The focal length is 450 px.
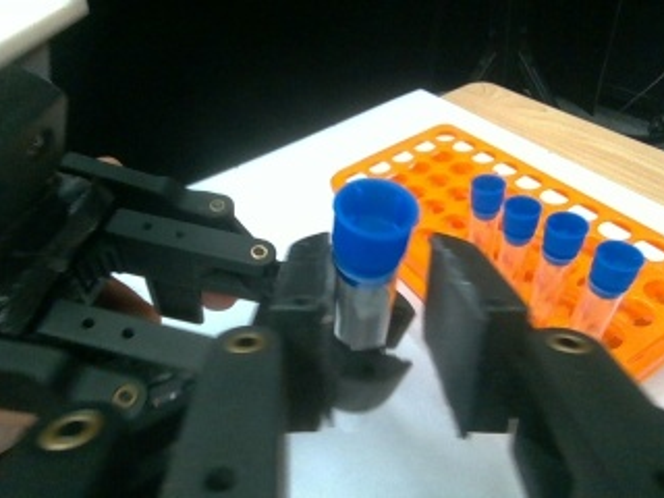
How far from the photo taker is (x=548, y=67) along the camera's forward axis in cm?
142.8

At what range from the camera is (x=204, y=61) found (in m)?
0.90

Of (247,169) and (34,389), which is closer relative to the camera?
(34,389)

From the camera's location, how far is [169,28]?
834 millimetres

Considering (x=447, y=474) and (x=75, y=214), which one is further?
(x=447, y=474)

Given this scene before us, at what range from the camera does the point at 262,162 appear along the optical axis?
0.49 meters

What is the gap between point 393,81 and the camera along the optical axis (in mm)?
1322

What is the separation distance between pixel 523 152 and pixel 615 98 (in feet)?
4.10

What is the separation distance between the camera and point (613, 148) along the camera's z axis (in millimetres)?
437

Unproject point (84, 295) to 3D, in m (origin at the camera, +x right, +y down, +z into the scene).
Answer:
(-0.072, 0.014, 0.131)

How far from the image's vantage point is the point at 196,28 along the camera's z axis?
0.87m

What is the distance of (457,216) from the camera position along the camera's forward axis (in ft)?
0.99

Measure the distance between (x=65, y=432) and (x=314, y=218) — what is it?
353 millimetres

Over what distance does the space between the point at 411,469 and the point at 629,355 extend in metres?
0.12

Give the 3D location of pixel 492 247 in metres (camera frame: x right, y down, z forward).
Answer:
(0.084, -0.001, 0.234)

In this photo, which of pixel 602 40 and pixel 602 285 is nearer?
pixel 602 285

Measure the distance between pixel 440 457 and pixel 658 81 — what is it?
4.956ft
